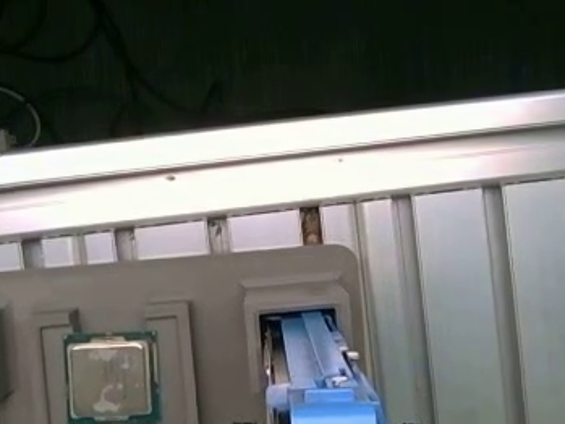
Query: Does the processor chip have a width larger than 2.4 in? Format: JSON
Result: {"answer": false}
